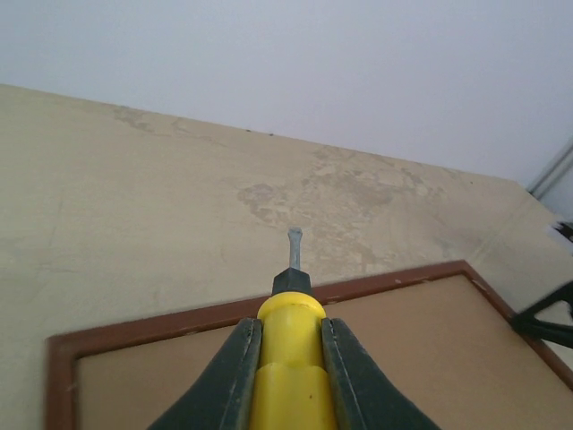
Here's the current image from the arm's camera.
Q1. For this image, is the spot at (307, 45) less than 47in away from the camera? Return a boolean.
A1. true

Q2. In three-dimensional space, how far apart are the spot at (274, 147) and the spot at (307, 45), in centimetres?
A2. Straight line: 15.0cm.

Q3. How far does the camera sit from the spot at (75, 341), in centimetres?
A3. I'd estimate 23.1cm.

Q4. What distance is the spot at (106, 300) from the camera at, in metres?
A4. Its depth is about 0.263m.

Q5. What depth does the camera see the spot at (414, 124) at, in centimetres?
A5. It's roughly 61.4cm from the lens.

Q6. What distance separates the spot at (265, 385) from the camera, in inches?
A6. Maybe 2.5in.

